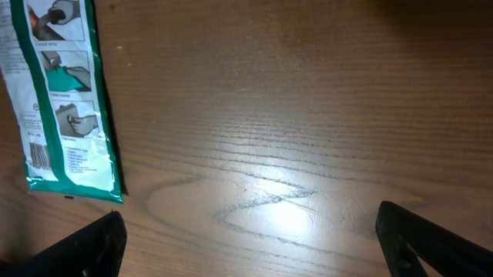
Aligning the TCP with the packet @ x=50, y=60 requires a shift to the left.
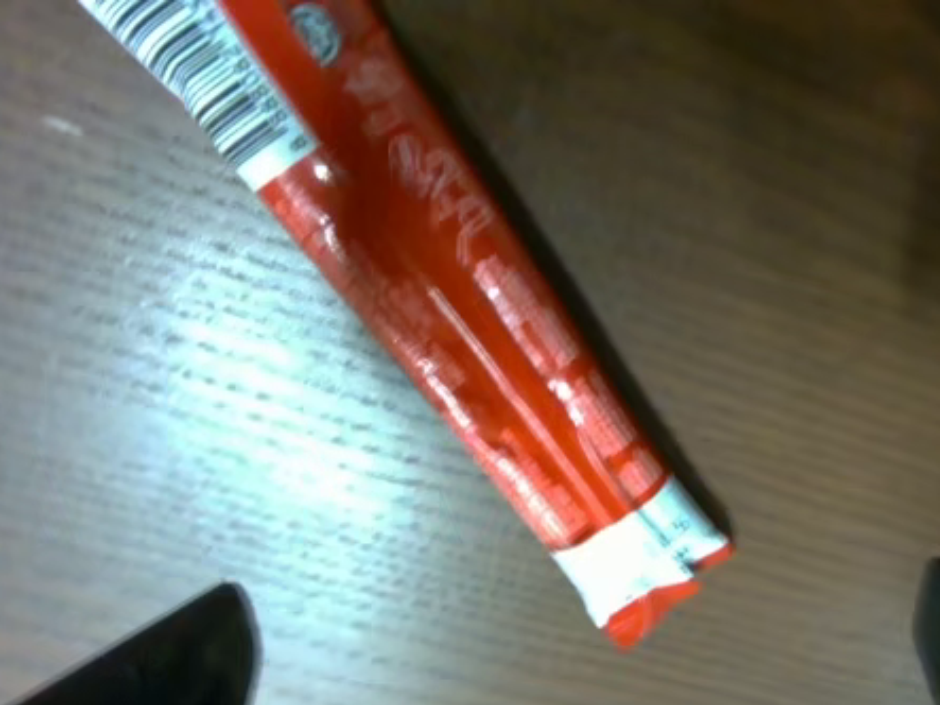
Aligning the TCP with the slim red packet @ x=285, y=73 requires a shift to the left.
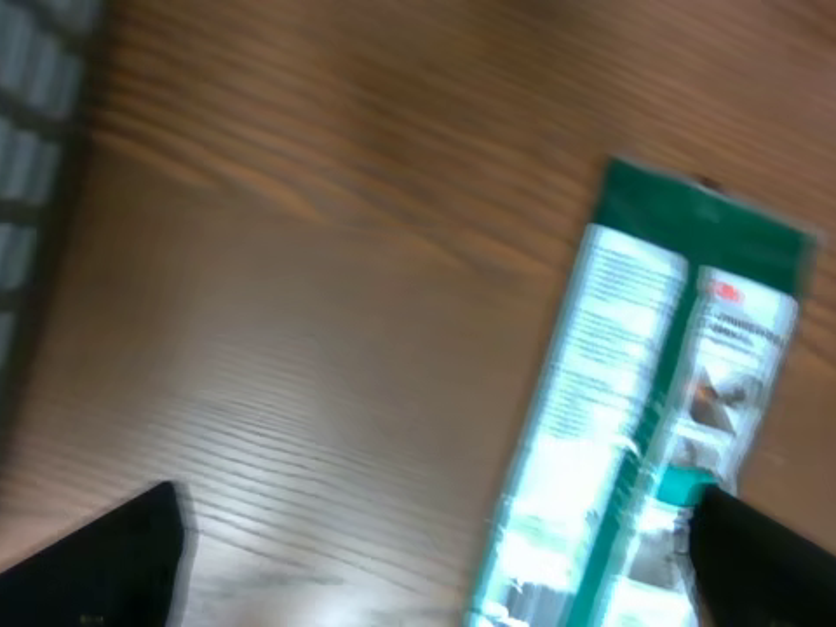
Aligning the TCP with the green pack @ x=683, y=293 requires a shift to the right.
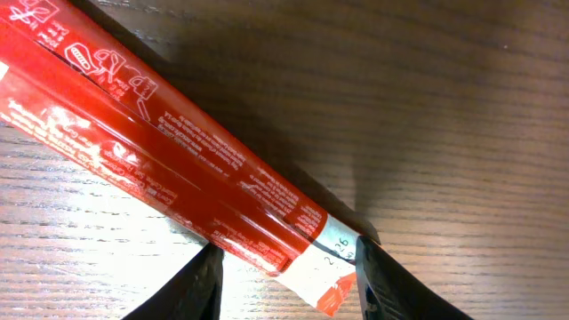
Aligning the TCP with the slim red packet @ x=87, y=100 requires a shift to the left.
